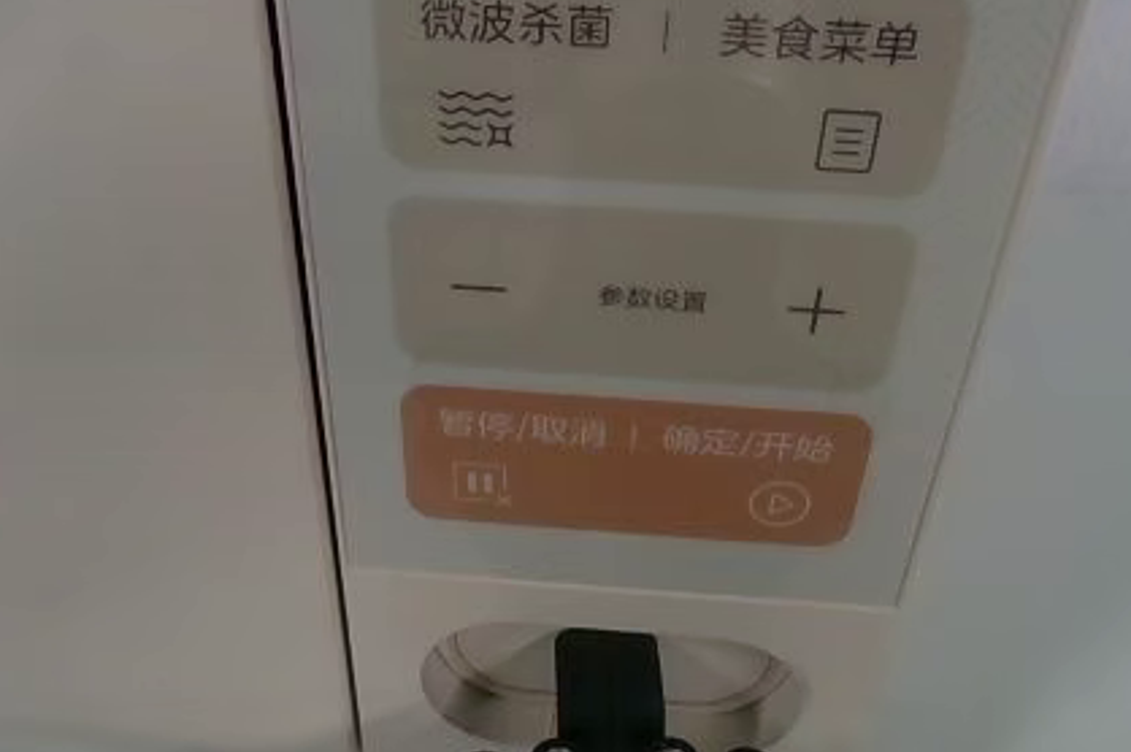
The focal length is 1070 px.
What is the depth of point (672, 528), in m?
0.143
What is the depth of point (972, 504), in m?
0.257
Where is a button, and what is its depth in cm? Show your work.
Location: (534, 288)
Edges: (392, 279), (900, 310)
Size in the image = √((900 - 392)² + (310 - 279)²) = 509 px
Physical size ≈ 5.9 cm
Depth = focal length × physical size / size in the image = 1070 × 5.9 / 509 = 12.4 cm
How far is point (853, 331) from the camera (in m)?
0.124
